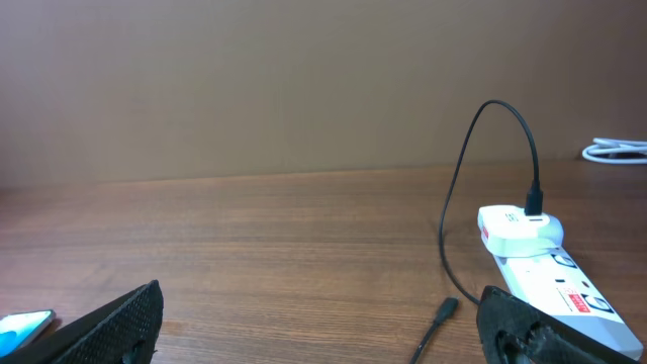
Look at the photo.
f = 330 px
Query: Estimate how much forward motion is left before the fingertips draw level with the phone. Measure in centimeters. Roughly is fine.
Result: 18
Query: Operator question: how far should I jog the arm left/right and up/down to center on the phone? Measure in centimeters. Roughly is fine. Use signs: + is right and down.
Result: -32, 22
